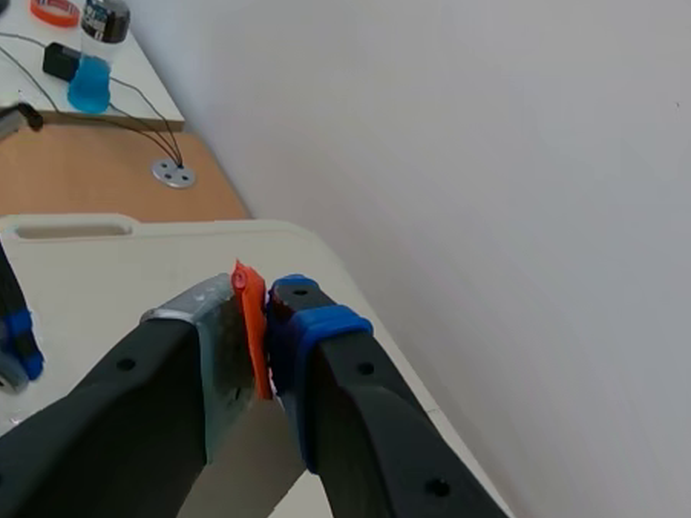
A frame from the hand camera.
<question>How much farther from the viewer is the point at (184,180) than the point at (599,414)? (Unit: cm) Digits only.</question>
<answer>40.2</answer>
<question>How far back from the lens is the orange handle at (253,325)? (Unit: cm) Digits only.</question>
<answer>12.0</answer>
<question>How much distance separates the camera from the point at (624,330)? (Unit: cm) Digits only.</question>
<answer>58.7</answer>
